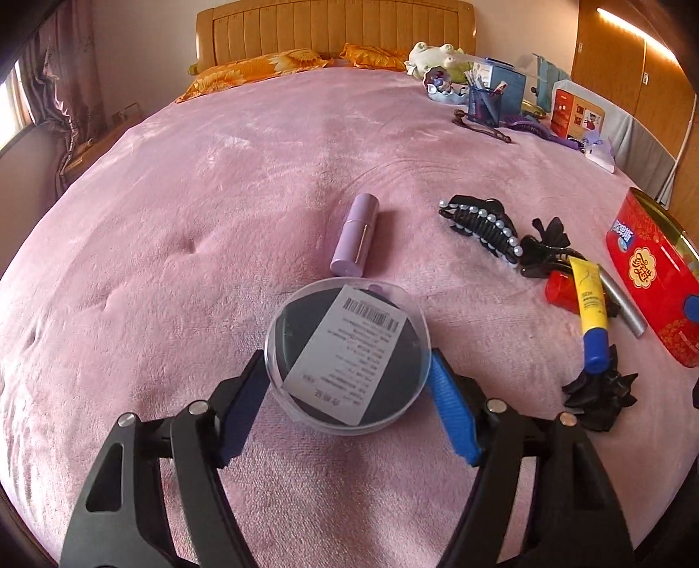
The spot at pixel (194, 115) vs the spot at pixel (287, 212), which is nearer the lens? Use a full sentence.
Of the spot at pixel (194, 115) and the spot at pixel (287, 212), the one in front from the camera's view is the spot at pixel (287, 212).
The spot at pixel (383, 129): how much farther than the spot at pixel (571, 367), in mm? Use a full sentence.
The offset in depth of the spot at pixel (383, 129) relative to the spot at pixel (571, 367) is 230 millimeters.
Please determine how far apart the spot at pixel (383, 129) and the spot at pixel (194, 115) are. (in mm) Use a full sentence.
The distance separating the spot at pixel (383, 129) and the spot at pixel (194, 115) is roughly 635 millimeters.
